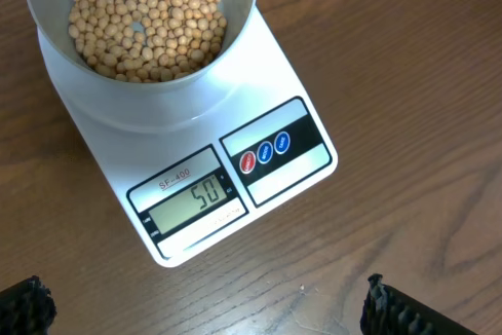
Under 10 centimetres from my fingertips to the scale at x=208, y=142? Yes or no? No
